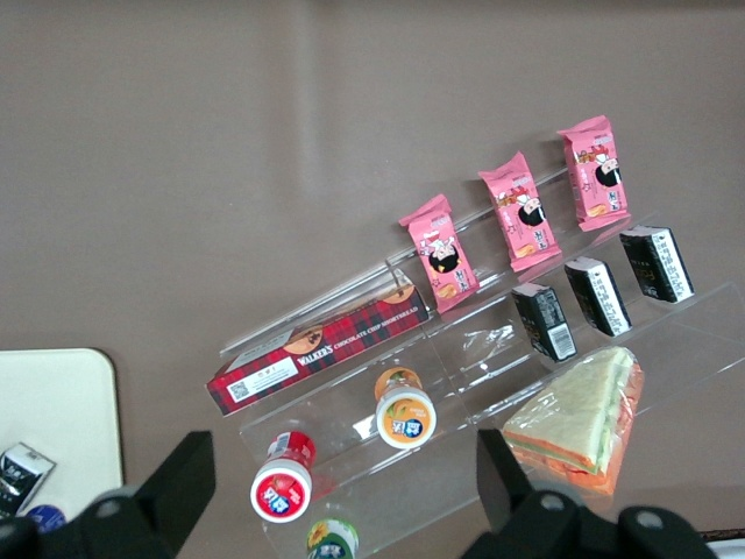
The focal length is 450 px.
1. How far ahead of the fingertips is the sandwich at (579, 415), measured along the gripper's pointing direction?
approximately 203mm
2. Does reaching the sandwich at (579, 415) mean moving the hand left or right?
right
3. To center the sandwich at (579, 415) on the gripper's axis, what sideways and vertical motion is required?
right 174mm and down 84mm
